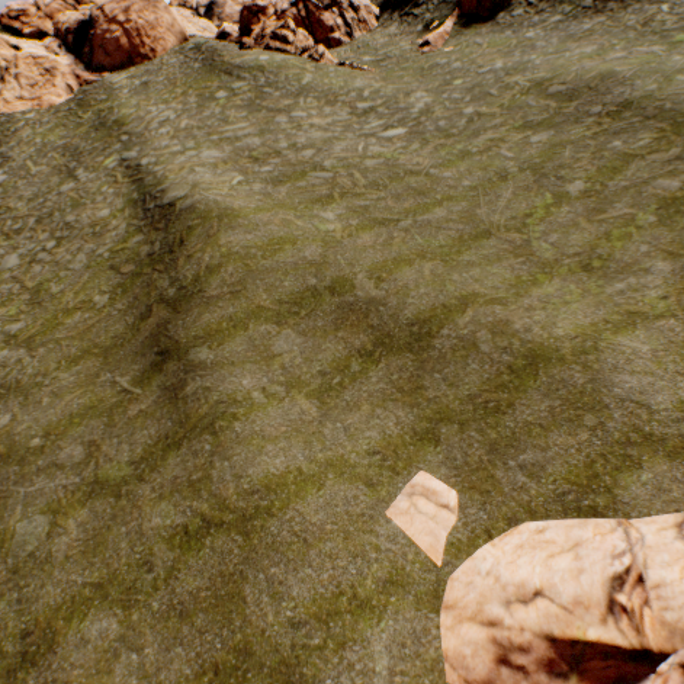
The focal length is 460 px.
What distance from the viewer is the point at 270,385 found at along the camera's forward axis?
13.7 metres

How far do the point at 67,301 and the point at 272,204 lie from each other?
9635 mm

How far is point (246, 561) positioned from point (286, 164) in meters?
20.1

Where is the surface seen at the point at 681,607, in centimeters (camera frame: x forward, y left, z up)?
(690, -545, -427)

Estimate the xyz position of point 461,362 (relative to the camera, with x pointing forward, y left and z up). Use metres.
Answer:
(12.72, -3.30, -0.61)

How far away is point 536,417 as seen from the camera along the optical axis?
35.6 ft

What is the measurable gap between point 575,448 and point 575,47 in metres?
26.8

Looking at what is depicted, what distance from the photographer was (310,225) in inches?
757

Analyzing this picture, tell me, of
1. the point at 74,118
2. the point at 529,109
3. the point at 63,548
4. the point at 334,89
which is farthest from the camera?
the point at 74,118

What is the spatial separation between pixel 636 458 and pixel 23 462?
16830 millimetres

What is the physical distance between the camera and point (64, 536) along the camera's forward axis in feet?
38.9

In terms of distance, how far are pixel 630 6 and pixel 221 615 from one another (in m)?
36.9

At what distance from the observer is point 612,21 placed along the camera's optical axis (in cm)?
2827

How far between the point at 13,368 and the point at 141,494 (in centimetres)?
982

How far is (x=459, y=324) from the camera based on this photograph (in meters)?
13.5

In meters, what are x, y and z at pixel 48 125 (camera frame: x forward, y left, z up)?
(36.03, 21.16, 15.40)

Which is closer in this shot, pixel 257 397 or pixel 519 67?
pixel 257 397

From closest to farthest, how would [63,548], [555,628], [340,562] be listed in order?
1. [555,628]
2. [340,562]
3. [63,548]

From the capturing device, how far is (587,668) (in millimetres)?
6965

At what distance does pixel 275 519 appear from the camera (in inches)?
401

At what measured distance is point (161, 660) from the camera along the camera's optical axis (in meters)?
8.84

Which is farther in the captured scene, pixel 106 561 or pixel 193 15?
pixel 193 15

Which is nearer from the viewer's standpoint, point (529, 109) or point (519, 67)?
point (529, 109)
